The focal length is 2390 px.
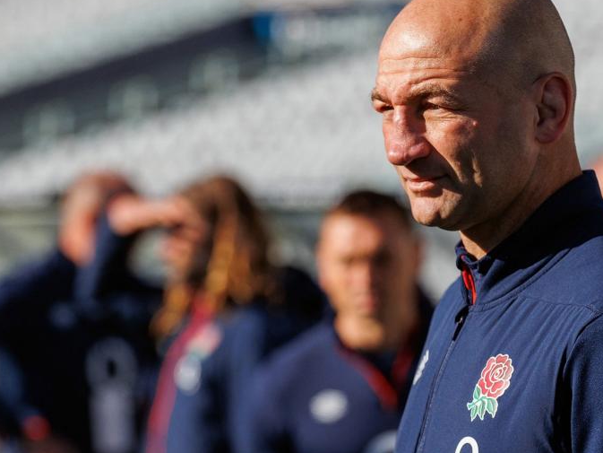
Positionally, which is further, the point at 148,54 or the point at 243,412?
the point at 148,54

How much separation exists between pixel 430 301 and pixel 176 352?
4.49 ft

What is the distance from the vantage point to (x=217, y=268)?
7.91 m

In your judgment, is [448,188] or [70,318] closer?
[448,188]

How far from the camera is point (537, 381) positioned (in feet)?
9.30

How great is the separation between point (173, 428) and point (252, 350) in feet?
1.58

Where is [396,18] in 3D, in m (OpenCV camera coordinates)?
(0.13, -0.29, 3.37)

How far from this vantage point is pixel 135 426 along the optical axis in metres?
9.08

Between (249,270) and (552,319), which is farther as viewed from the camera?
(249,270)

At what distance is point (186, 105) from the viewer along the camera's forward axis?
2790 cm

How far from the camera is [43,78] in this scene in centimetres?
2934

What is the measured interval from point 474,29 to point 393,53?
0.62 feet

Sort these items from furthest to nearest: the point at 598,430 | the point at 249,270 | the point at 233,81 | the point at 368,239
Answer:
the point at 233,81 → the point at 249,270 → the point at 368,239 → the point at 598,430

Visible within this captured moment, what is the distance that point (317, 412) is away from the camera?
6429 mm

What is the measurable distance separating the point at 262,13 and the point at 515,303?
28.3 meters

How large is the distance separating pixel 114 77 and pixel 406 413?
27.0 metres

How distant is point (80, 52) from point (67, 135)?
6.20 ft

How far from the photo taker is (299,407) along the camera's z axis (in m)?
6.48

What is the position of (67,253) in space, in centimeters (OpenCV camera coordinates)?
(-89, 10, 916)

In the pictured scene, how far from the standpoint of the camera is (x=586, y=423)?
2.75 m

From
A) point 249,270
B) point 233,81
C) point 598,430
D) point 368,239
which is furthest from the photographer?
point 233,81

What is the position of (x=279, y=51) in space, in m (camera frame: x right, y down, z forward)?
(-0.29, -2.24, 30.62)

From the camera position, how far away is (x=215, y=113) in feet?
88.8
